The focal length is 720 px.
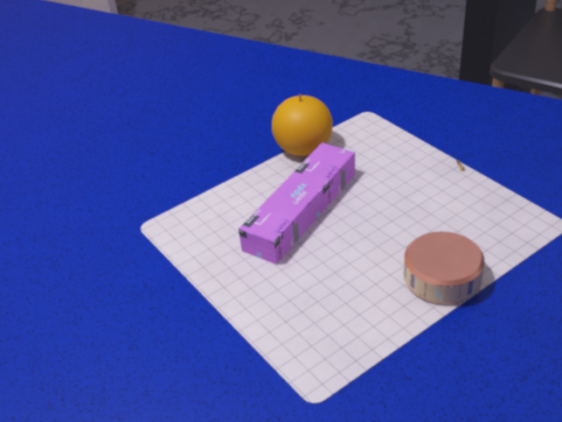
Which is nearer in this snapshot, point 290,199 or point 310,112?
point 290,199

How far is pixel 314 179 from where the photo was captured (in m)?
0.891

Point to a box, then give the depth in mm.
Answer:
(297, 203), 857 mm

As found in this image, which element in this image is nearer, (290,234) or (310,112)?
(290,234)

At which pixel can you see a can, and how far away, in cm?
(443, 267), 75.8 cm

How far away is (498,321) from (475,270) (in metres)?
0.057

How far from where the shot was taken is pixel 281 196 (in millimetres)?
869

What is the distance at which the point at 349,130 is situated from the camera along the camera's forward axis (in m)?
1.033

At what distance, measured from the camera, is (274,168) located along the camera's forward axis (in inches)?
38.47

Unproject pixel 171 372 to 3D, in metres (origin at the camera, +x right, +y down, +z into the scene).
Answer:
(-0.111, 0.164, 0.724)

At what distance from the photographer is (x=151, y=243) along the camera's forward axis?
0.880m

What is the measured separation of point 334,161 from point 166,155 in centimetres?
25.6

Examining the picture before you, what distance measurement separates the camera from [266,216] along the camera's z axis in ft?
2.764

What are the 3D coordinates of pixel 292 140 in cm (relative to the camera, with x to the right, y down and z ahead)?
(1.5, -9.3, 95.1)

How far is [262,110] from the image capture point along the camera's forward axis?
109.6 centimetres

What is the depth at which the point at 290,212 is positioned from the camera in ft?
2.773

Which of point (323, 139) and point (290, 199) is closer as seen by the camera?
point (290, 199)

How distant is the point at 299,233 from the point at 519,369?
29.4 centimetres

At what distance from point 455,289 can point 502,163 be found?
27.1 cm
